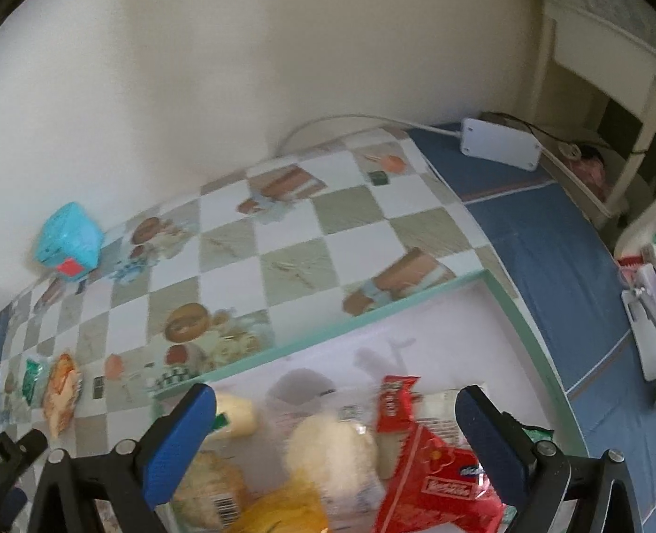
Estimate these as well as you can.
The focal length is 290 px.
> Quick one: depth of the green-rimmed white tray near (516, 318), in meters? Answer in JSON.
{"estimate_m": 0.186}
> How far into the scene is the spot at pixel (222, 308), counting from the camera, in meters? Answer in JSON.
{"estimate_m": 0.249}
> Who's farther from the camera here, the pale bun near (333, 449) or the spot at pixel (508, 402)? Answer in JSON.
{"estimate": "spot at pixel (508, 402)"}
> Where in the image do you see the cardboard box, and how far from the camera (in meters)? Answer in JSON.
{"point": null, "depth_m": null}
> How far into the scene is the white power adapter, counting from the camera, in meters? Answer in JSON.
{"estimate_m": 0.317}
